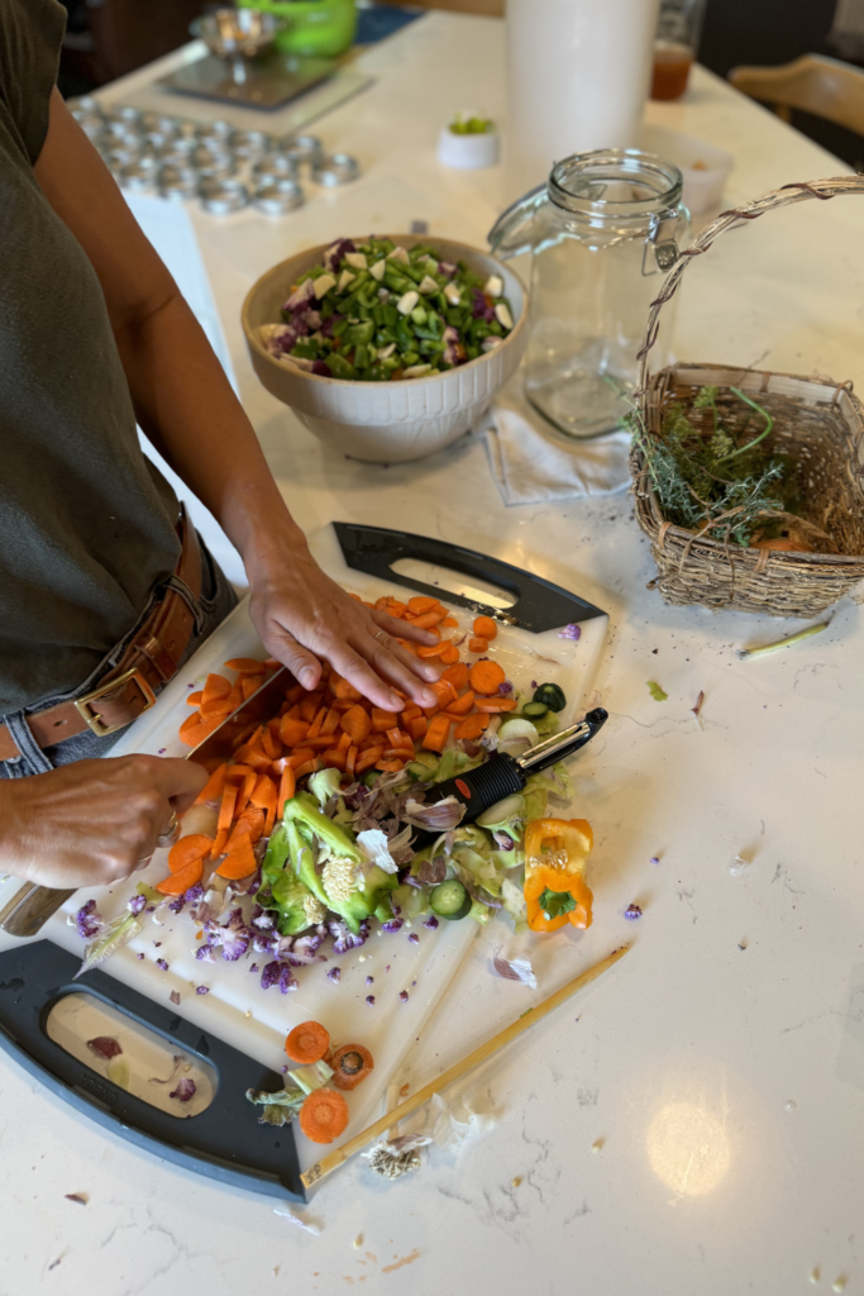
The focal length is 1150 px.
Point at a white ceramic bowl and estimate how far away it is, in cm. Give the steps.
Position in the image: (385, 403)
Edges: (253, 365), (506, 377)
Apparent size = sqrt((506 - 253)**2 + (377 - 365)**2) = 253 px
Actual size ~ 23.1 cm
Depth = focal length * actual size / apparent size = 1150 * 23.1 / 253 = 105.0 cm
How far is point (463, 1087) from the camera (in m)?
0.746
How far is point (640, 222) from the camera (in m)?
1.030
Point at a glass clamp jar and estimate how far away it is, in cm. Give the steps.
Position in the image: (592, 279)
Edges: (569, 434), (612, 149)
Apparent size = sqrt((612 - 569)**2 + (434 - 149)**2) = 288 px
Actual size ~ 29.3 cm
Depth = focal length * actual size / apparent size = 1150 * 29.3 / 288 = 117.0 cm
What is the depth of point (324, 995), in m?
0.776
